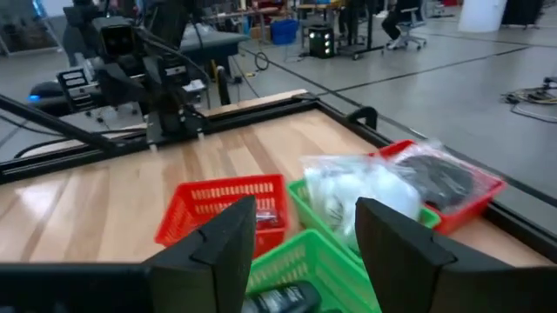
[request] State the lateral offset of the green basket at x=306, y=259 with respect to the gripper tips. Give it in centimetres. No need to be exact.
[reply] 2 centimetres to the right.
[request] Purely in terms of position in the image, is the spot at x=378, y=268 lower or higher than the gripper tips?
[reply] Lower.
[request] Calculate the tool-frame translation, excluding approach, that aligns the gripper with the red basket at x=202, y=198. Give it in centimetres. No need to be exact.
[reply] 12 centimetres to the left / 14 centimetres down.
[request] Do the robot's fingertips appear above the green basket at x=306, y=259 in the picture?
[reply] Yes.
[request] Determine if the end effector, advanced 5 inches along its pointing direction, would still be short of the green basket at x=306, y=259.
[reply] Yes.
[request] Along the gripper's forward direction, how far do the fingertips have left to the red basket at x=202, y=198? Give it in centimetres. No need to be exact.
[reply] Approximately 27 centimetres.
